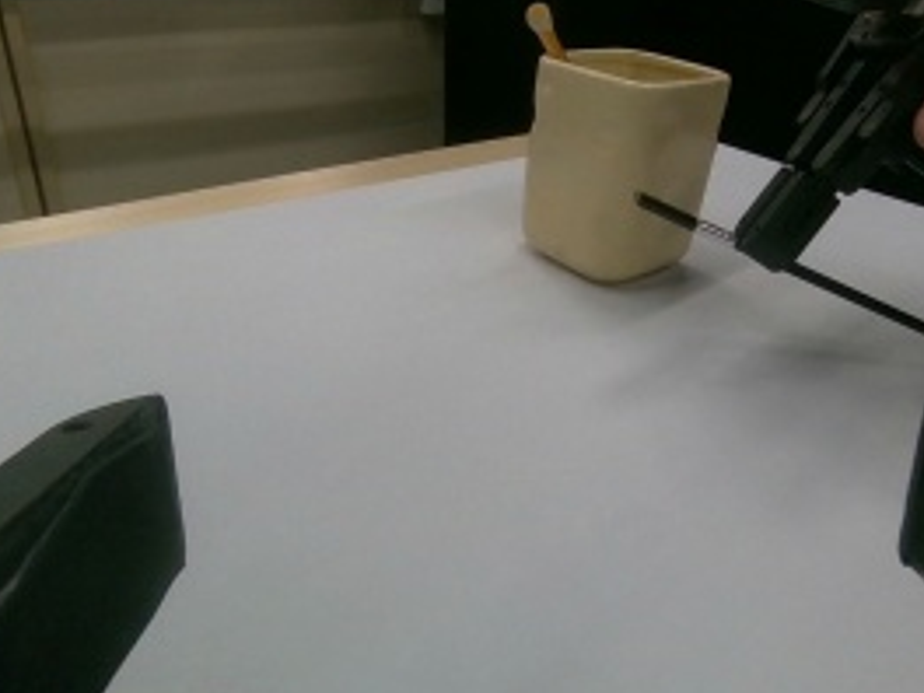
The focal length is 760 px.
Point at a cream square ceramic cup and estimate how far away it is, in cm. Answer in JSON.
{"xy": [628, 117], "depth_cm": 37.1}
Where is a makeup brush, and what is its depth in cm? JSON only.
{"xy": [551, 47], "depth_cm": 40.0}
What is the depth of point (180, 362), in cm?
32.7
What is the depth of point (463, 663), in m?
0.211
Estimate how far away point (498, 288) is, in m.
0.412
